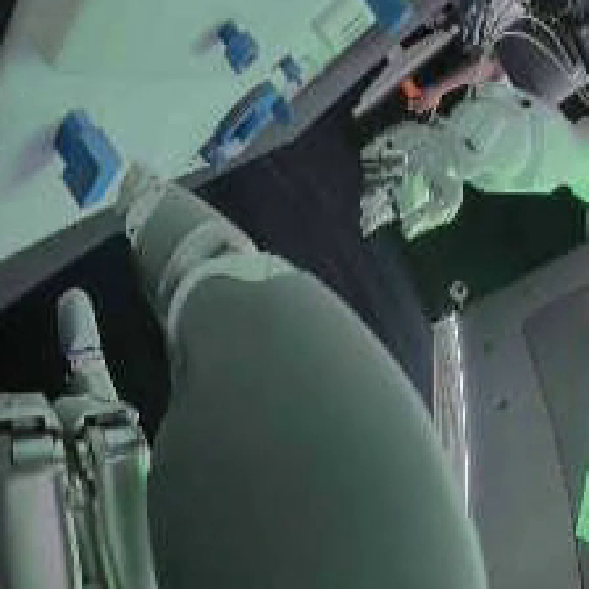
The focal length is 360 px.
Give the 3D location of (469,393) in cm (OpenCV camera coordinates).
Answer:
(124.3, 49.5, 236.4)

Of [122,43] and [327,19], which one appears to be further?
[327,19]

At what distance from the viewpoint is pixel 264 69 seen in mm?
250

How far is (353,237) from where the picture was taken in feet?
6.625

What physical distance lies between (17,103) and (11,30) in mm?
24

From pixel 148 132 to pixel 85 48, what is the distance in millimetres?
110

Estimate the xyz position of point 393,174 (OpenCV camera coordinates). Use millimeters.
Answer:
(127, -120, 447)

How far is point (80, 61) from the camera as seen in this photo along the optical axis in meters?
0.082

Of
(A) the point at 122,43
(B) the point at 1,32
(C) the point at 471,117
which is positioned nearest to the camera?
(B) the point at 1,32

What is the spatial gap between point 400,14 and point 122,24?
0.118m

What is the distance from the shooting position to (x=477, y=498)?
1786mm

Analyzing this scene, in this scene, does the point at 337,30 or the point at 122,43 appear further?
the point at 337,30

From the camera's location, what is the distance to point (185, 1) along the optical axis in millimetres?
100

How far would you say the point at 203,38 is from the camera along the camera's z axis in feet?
0.431

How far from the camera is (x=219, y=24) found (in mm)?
132

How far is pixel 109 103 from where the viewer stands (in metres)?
0.128

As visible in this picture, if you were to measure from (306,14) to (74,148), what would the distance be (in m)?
0.166

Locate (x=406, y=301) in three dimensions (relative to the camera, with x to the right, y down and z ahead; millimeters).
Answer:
(791, 22, 2517)

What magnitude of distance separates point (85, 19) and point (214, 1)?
0.181 feet

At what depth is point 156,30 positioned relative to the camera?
10.2cm

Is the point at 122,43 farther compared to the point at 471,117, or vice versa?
the point at 471,117

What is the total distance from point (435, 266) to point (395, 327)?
41.92 inches

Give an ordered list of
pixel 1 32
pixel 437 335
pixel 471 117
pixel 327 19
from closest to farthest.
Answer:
1. pixel 1 32
2. pixel 327 19
3. pixel 471 117
4. pixel 437 335
